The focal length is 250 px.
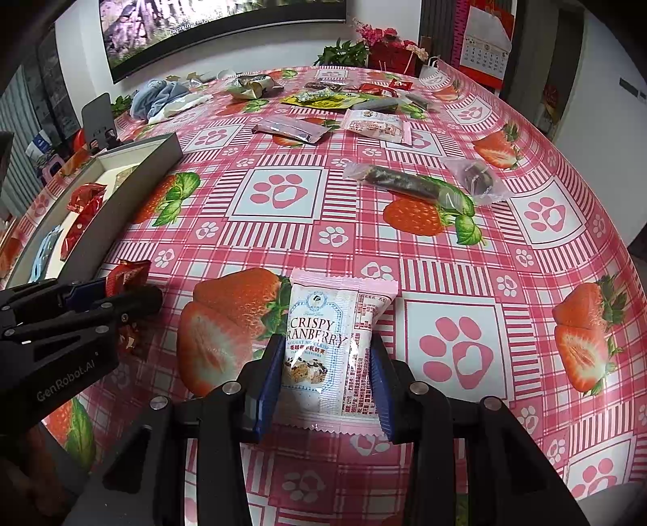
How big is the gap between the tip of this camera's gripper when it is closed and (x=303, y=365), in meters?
0.032

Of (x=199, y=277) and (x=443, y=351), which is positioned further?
(x=199, y=277)

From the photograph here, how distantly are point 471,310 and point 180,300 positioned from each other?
162mm

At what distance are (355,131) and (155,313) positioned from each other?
227 millimetres

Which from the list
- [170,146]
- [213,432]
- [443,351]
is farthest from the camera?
[170,146]

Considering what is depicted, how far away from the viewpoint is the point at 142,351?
10.7 centimetres

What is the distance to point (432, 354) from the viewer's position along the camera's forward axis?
0.351 ft

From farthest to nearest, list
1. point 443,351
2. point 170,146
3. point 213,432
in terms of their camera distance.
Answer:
point 170,146, point 443,351, point 213,432

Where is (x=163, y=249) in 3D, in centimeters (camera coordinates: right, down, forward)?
(-11.4, -1.8, 14.6)

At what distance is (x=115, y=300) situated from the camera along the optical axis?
9.1cm

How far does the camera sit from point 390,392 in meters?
0.074

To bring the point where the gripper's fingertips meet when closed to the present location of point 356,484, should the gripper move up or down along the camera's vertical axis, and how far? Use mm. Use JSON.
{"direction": "down", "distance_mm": 50}

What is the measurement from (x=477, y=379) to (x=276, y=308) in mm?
107

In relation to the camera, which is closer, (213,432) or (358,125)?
(213,432)

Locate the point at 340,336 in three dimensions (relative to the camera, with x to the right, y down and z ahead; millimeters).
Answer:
(6, 25, 102)

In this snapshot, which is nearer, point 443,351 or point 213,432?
point 213,432

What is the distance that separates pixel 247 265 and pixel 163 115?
0.399 meters

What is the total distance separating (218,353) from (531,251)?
213 millimetres

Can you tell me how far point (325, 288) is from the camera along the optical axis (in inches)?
4.35

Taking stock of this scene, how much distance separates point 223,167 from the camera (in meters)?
0.195

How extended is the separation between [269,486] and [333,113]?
33.7 cm

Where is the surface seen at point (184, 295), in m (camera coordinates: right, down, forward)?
(-0.081, 0.012, 0.126)

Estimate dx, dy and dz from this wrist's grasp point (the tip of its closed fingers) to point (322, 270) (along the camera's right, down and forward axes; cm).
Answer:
(-0.3, -3.9, 0.5)

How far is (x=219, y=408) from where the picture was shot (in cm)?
6.3

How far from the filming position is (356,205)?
0.529 feet

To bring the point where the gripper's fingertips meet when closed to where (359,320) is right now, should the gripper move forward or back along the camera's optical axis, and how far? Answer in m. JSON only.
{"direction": "back", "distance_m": 0.025}

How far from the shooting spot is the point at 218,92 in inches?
15.00
